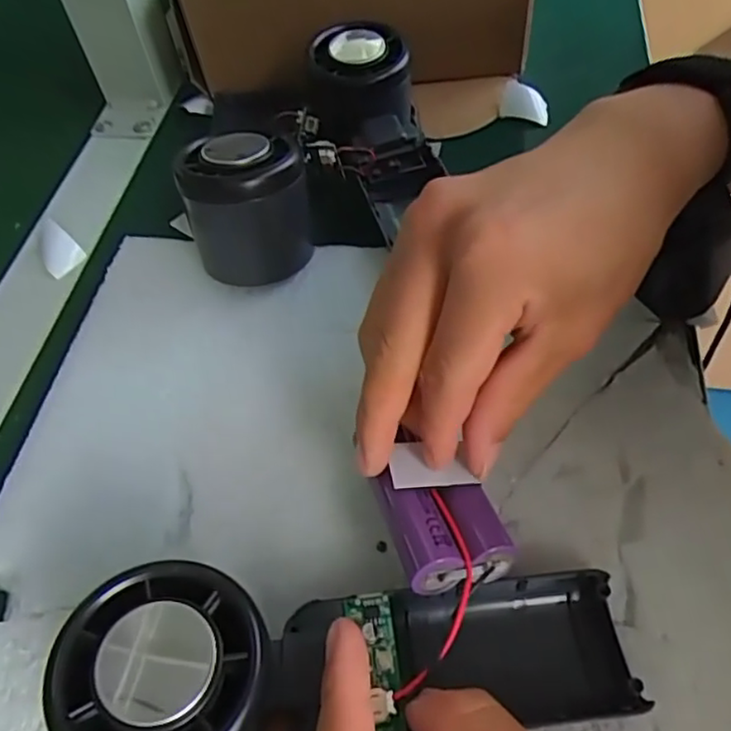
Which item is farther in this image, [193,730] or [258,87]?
[258,87]

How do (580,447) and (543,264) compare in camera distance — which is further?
(580,447)

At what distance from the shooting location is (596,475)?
9.55 inches

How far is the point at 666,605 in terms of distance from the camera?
211mm

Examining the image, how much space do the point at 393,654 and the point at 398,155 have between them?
23.8cm

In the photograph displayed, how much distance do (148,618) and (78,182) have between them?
0.281 m

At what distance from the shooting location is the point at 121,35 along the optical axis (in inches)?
14.72

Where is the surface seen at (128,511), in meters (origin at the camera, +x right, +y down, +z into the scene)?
(-0.092, 0.057, 0.251)

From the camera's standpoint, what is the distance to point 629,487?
0.778 ft

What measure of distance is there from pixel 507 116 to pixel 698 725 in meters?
0.315

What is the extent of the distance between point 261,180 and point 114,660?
184 millimetres

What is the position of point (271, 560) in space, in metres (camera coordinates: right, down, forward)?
(-0.034, 0.071, 0.236)

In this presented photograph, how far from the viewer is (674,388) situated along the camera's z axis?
26.2cm

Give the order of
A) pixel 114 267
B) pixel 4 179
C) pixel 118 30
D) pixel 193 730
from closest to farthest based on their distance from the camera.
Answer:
pixel 193 730 → pixel 114 267 → pixel 118 30 → pixel 4 179

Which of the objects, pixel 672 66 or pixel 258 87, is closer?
pixel 672 66

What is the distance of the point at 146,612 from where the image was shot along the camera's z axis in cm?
17.1

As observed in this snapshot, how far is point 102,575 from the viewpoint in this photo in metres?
0.235

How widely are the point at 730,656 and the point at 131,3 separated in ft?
1.348

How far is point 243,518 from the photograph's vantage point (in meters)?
0.246

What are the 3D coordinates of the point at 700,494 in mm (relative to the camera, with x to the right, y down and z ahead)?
(120, 46, 230)

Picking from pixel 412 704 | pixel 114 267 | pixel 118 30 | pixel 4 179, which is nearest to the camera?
pixel 412 704

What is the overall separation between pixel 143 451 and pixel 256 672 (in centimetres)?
12.1

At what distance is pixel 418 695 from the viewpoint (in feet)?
0.595
